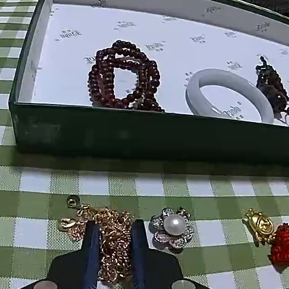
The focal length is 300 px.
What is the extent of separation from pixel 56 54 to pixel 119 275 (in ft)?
0.542

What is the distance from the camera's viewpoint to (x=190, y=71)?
241 mm

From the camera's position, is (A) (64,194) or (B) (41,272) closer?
(B) (41,272)

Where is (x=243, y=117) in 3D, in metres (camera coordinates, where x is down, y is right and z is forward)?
(-0.020, 0.073, 0.216)

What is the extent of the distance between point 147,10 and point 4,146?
0.747 ft

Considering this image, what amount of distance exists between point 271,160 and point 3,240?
0.164 m

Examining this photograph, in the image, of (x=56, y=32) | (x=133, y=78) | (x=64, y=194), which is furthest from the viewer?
(x=56, y=32)

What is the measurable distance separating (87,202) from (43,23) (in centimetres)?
15.8

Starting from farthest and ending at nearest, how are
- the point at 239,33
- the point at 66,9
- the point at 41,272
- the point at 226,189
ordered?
1. the point at 239,33
2. the point at 66,9
3. the point at 226,189
4. the point at 41,272

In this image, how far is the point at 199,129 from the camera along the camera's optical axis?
0.494 ft

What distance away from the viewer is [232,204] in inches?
6.35

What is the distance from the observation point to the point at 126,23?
275 millimetres

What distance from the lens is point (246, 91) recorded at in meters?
0.234

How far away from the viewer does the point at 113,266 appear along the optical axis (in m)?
0.121

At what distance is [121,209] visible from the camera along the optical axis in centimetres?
14.3

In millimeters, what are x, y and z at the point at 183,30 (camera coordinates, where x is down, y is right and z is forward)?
(-118, 42, 295)

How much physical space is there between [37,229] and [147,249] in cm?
5.4

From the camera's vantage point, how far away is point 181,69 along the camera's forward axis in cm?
23.8

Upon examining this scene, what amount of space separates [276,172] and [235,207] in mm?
50

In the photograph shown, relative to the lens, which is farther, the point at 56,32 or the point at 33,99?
the point at 56,32

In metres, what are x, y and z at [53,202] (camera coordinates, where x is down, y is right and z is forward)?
(0.027, -0.042, 0.136)

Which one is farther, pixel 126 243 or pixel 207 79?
pixel 207 79

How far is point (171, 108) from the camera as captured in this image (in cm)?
20.1
